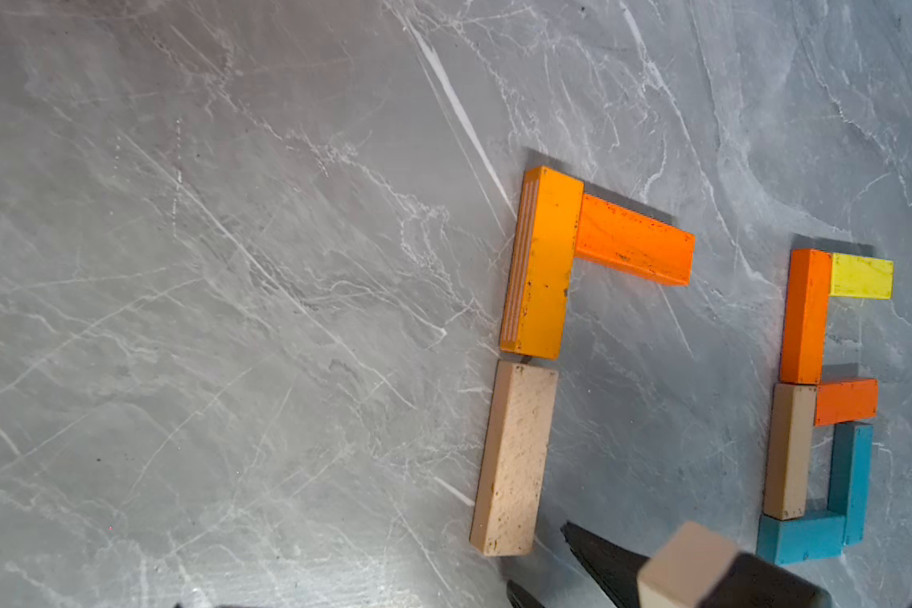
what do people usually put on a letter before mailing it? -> a postage stamp
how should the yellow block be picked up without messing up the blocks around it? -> grip it gently by its free end and lift it straight up so it doesn't push the block it's touching.
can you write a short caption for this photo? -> colorful wooden blocks are laid out in shapes on a gray marbled surface.
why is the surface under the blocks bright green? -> it isn't, it's gray with white veins.
